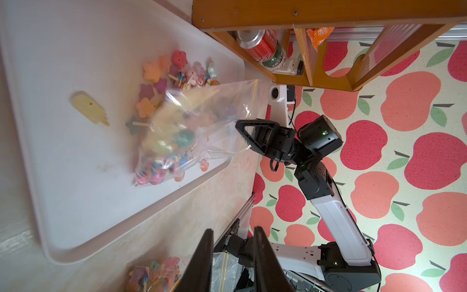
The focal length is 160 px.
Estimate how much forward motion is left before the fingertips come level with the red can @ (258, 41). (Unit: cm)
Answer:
29.2 cm
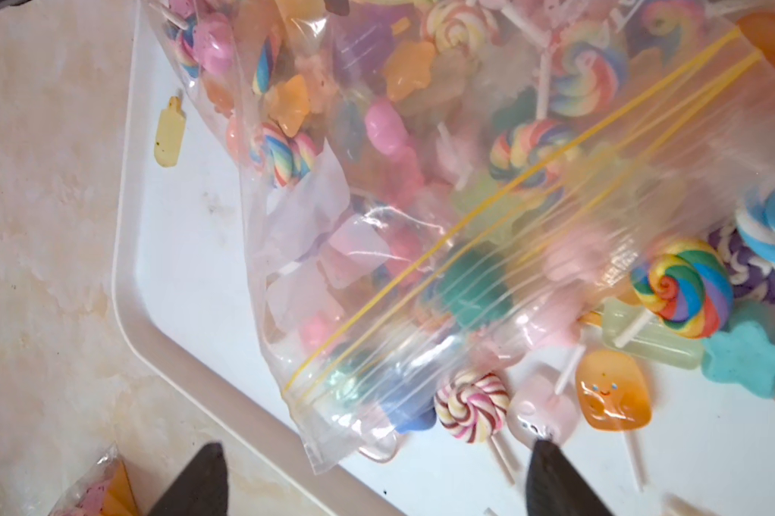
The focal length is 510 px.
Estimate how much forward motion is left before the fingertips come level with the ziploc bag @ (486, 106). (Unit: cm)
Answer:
9.0 cm
